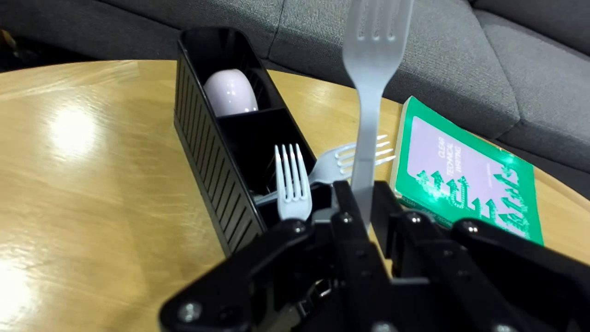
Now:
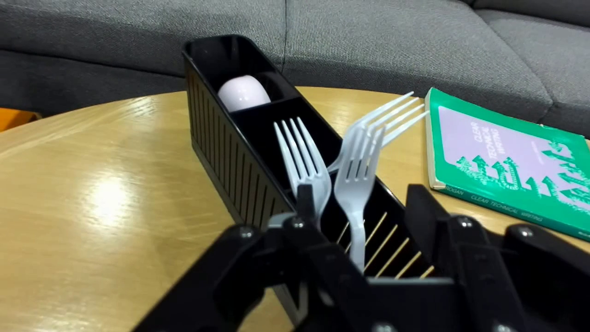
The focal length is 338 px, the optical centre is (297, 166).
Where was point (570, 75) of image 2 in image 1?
[542, 95]
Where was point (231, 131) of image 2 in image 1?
[215, 134]
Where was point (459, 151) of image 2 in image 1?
[422, 164]
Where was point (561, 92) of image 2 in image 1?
[529, 111]
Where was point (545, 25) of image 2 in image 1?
[534, 39]
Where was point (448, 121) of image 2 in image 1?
[418, 133]
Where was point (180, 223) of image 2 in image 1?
[153, 200]
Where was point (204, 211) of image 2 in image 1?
[177, 191]
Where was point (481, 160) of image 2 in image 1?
[439, 176]
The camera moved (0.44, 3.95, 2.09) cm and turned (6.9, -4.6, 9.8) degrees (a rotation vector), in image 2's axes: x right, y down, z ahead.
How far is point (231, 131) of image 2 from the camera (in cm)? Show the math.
Same point in image 1: (215, 134)
Lens distortion: small
Without the rotation = (215, 134) rotated by (-6.9, 4.6, -9.8) degrees = (243, 187)
Disparity in y = 187 - 131 = 56 px
Pixels from centre = 187 - 166 = 21 px
Depth = (focal length * move down - pixels from centre * move ahead) / disparity = (338 * 3.95 - 21 * 2.09) / 56 = (1335.1 - 43.89) / 56 = 1291.21 / 56 = 23.1 cm
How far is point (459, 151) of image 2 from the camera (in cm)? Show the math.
Same point in image 1: (422, 164)
Lens distortion: small
Without the rotation = (422, 164) rotated by (-6.9, 4.6, -9.8) degrees = (455, 181)
Disparity in y = 181 - 151 = 30 px
Pixels from centre = 181 - 166 = 15 px
Depth = (focal length * move down - pixels from centre * move ahead) / disparity = (338 * 3.95 - 15 * 2.09) / 30 = (1335.1 - 31.35) / 30 = 1303.75 / 30 = 43.5 cm
